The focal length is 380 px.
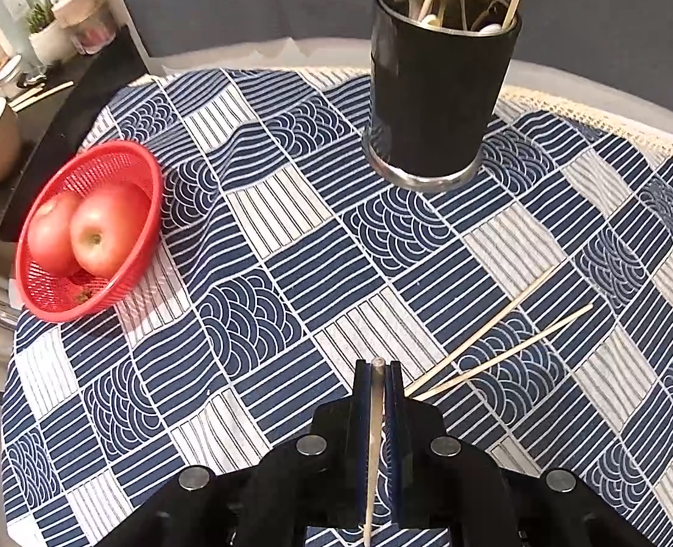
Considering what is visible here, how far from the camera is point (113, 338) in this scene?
0.979 feet

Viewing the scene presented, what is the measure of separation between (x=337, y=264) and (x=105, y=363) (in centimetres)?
23.2

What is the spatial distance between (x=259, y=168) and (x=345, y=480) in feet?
1.053

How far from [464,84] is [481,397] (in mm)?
227

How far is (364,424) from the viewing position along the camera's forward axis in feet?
0.309

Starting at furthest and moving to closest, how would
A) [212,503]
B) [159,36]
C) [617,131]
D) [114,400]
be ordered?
[159,36] → [617,131] → [114,400] → [212,503]

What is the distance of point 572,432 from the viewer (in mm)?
240

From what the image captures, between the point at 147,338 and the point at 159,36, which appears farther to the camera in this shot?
the point at 159,36

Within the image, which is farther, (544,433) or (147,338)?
(147,338)

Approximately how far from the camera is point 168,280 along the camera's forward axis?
0.313m

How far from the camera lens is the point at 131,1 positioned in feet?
1.190

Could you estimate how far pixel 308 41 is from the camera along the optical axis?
432 mm

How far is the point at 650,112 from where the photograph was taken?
362mm

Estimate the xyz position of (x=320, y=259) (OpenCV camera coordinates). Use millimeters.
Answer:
(-14, -11, 312)

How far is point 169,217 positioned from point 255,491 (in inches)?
12.58

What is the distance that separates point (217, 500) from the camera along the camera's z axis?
0.223 ft

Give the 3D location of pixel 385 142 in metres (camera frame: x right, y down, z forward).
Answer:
(0.040, -0.112, 0.307)

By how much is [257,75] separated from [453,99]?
0.271 metres

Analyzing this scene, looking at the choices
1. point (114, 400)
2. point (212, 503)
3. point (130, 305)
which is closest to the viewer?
point (212, 503)

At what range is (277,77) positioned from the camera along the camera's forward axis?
40.0 cm

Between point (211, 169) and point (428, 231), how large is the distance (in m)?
0.221

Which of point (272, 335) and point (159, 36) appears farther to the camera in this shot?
point (159, 36)

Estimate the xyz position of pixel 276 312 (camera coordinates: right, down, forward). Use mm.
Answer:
(-48, 31, 298)
